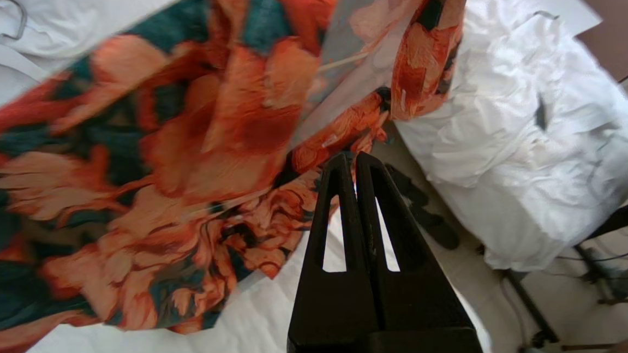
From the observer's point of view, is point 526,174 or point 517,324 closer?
point 526,174

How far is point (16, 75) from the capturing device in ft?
2.450

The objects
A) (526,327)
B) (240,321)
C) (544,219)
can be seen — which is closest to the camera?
(240,321)

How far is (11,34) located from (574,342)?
2.148 meters

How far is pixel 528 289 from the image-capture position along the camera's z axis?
1.563 metres

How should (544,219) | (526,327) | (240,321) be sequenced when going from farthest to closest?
1. (526,327)
2. (544,219)
3. (240,321)

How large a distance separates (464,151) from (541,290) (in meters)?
0.916

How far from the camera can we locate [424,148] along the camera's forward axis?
4.217ft

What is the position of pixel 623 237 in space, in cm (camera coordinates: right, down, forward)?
(155.3, 30.3, 172.2)

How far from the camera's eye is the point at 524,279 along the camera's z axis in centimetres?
158.6

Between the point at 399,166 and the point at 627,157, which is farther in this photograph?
the point at 399,166

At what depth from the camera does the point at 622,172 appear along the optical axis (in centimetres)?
113.7

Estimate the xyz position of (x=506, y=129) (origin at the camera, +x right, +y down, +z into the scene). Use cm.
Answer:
(60.1, -14.8, 109.1)

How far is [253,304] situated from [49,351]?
1.039 feet

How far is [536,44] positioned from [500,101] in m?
0.309

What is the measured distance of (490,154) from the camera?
1.119 m

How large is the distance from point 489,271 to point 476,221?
1.641ft

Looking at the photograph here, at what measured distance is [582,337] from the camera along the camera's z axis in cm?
151.2

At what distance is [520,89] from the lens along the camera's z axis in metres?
1.101

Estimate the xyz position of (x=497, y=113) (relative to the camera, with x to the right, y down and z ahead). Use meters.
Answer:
(0.579, -0.197, 1.101)

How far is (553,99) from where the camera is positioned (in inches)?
43.81

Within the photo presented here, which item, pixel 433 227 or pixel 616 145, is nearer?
pixel 616 145

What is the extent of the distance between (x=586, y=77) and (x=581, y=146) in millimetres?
297
